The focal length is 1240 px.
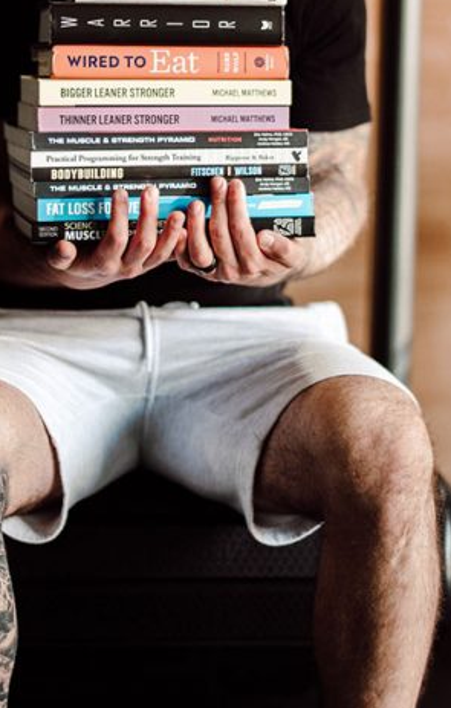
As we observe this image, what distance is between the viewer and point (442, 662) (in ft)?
7.25

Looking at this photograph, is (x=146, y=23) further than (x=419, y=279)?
No

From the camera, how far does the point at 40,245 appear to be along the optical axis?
55.4 inches

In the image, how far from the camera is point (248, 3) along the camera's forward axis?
1.45 metres

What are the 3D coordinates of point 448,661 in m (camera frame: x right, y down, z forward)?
(0.37, 0.51, 2.22)

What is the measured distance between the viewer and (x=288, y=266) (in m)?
1.47

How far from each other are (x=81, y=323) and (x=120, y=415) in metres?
0.12

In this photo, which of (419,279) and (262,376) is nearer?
(262,376)

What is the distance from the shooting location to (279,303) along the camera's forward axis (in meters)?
1.70

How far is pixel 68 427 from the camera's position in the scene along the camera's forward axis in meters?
1.47

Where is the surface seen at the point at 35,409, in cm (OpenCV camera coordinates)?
(-22, 6, 144)

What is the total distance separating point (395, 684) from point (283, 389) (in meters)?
0.33

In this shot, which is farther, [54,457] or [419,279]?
[419,279]

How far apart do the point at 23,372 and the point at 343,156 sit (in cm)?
54

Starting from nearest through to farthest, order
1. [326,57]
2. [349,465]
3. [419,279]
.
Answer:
1. [349,465]
2. [326,57]
3. [419,279]

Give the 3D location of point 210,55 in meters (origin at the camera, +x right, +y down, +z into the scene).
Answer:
(-0.02, -0.35, 1.44)

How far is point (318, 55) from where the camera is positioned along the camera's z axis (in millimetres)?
1664

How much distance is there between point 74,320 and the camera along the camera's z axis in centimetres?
156

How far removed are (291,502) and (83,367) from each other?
0.30 meters

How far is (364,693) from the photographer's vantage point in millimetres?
1362

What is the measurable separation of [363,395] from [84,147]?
42 centimetres

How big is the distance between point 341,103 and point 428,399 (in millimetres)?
981

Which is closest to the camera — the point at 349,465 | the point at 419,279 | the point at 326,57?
the point at 349,465
